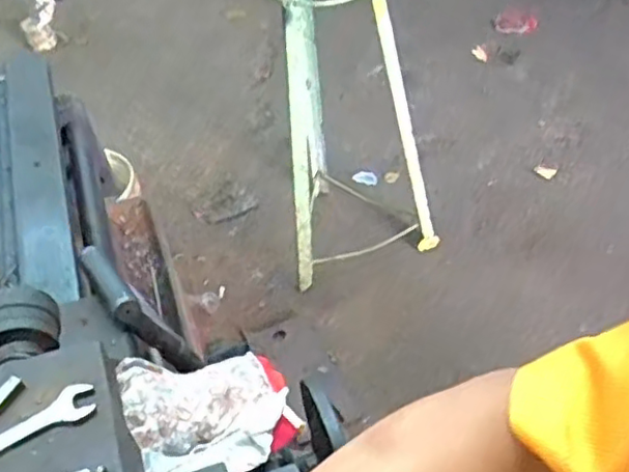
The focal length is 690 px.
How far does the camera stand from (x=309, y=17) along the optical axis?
1.586 metres

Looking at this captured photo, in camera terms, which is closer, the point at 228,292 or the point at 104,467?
the point at 104,467

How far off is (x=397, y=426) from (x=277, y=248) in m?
1.770

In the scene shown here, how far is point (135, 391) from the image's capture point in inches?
26.92

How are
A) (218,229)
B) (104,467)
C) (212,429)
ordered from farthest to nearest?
(218,229)
(212,429)
(104,467)

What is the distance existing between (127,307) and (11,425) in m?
0.250

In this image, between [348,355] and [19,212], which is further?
[348,355]

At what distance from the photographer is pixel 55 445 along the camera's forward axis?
0.486 metres

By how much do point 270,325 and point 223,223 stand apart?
421 millimetres

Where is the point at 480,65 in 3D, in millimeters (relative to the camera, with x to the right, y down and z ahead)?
(642, -654, 2701)

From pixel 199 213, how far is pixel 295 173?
0.504 meters

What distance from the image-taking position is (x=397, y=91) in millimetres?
1714

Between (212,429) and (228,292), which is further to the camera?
(228,292)

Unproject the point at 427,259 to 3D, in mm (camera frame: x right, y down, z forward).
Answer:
(332, 71, 2021)

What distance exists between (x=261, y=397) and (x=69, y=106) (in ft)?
2.787

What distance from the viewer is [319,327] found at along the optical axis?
1.920m

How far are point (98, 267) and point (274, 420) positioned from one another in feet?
0.927

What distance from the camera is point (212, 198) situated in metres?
2.176

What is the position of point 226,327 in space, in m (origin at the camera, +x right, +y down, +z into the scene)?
(-0.236, 0.245, 1.853)

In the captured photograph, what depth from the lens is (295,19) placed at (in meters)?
1.520

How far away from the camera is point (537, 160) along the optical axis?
234.0cm

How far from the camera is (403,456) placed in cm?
28.1

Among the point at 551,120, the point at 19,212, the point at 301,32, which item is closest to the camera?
the point at 19,212
